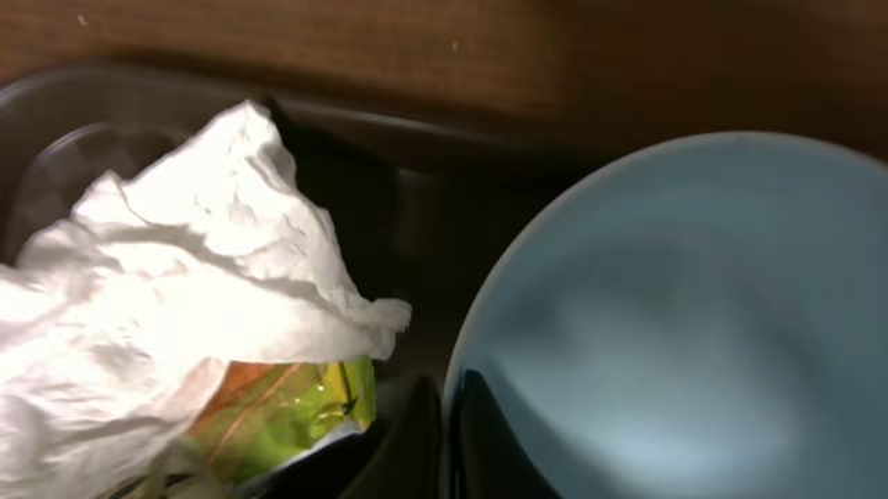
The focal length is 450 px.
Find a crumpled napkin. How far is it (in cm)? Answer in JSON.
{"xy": [182, 293], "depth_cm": 10.5}
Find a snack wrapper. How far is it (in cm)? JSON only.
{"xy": [285, 404], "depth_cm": 11.4}
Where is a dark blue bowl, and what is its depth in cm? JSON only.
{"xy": [666, 319], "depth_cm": 11.1}
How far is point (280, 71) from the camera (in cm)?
14.1
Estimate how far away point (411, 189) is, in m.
0.135
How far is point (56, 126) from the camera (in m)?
0.134
